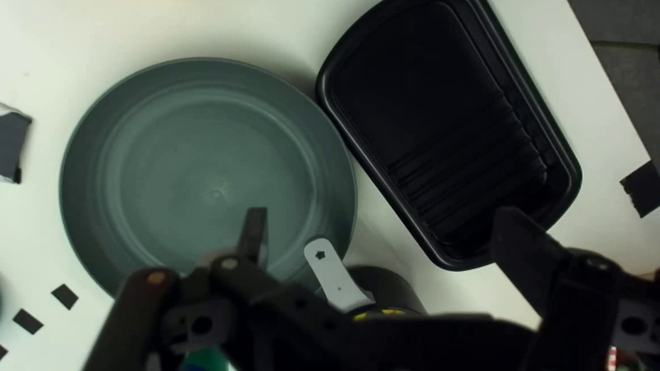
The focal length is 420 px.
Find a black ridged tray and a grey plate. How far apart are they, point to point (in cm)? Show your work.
Black ridged tray: at (427, 86), depth ≈ 36.5 cm
Grey plate: at (205, 148), depth ≈ 37.4 cm
Difference in the image plane ≈ 20.3 cm
Depth difference = 37.4 − 36.5 = 0.9 cm
Straight-line distance = √(difference in the image plane² + depth difference²) = √(20.3² + 0.9²) = 20.3 cm
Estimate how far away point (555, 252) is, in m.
0.125
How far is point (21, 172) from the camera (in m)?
0.379
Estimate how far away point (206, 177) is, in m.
0.383
